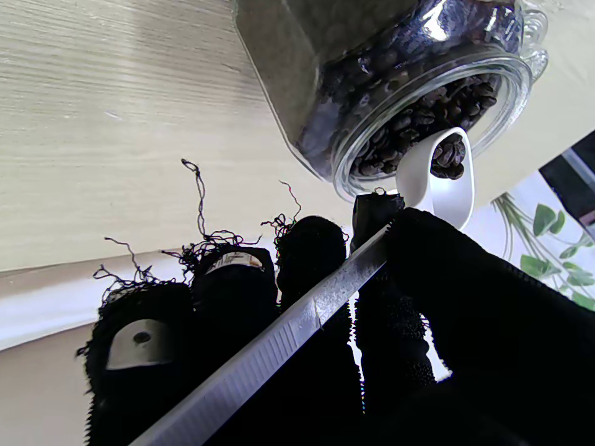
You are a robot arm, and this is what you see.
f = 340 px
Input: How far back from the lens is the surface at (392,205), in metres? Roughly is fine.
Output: 0.11 metres
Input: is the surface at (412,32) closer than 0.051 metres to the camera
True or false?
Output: false
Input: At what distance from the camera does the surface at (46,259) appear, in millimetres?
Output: 368 millimetres
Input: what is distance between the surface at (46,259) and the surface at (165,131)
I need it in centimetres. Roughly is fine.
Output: 21 centimetres
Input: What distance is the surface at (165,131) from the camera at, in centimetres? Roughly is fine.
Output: 28 centimetres
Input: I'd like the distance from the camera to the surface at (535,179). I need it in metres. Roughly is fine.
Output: 0.90 metres
